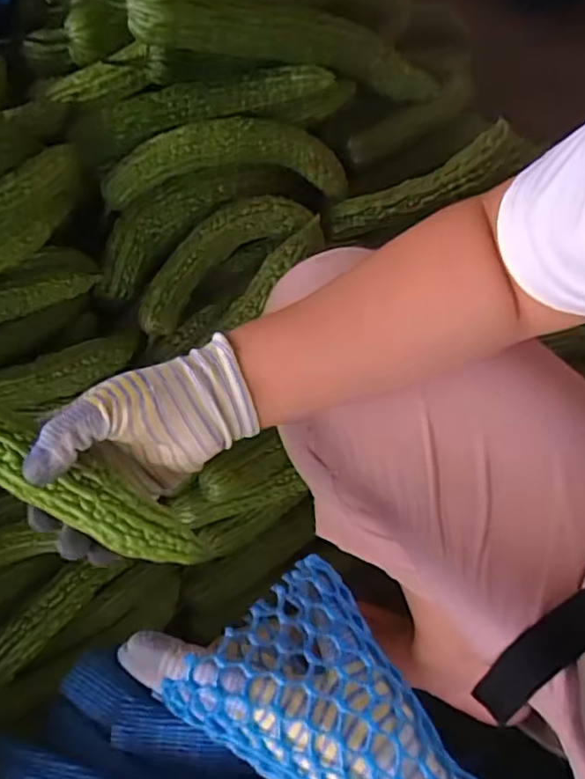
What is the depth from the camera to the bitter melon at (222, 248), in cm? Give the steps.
Opposite edges: (139, 324), (302, 205)
Physical size across the view ≈ 20.6 cm
Size in pixels = √((302 − 139)² + (324 − 205)²) = 202 px
Focal length ≈ 600 px
Distance from the camera = focal length × physical size / size in pixels = 600 × 20.6 / 202 = 61.2 cm
